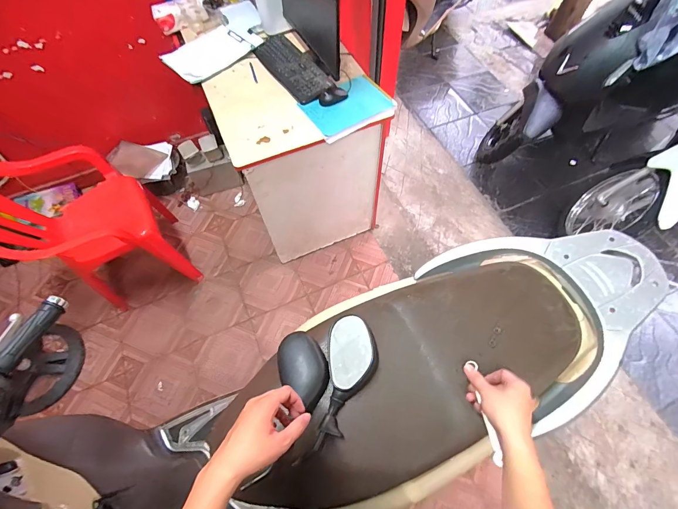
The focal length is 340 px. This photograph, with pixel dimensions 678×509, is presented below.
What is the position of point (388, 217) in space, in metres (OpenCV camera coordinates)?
(0.259, -0.192, 1.760)

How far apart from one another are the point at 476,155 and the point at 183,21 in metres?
1.69

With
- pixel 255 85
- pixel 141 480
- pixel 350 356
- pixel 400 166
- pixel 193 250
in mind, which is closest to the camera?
pixel 350 356

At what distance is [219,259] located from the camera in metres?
1.71

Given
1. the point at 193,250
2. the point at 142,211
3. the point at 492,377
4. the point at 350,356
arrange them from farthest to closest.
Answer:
1. the point at 193,250
2. the point at 142,211
3. the point at 350,356
4. the point at 492,377

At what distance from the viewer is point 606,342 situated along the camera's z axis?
23.15 inches

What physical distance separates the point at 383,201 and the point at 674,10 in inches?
52.44

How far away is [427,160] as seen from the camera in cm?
202.8

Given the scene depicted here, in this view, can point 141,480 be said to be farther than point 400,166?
No

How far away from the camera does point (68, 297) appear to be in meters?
1.64

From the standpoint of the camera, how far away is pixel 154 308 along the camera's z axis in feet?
5.16

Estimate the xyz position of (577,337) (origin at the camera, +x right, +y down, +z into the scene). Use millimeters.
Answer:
(419, 146, 592)

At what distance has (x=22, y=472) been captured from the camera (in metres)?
0.56

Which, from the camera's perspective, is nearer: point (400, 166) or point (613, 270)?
point (613, 270)

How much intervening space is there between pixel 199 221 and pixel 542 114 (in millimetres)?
1870

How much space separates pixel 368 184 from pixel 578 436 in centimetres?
129.8

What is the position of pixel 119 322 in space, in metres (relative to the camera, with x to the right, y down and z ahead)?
(-1.001, 0.309, 1.534)

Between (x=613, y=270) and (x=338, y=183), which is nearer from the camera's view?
(x=613, y=270)

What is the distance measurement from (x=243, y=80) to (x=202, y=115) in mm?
681

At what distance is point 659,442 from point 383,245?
1.37 m

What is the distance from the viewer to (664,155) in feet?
4.77

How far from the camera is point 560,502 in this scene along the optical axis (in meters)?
1.22

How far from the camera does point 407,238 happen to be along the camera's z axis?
5.830 ft
